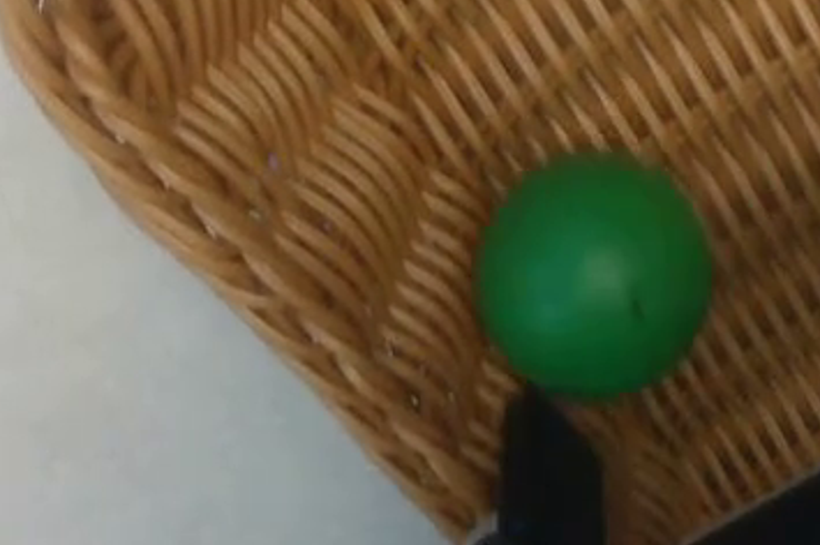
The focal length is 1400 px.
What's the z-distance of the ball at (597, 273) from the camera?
about 0.251 m
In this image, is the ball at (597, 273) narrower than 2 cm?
no
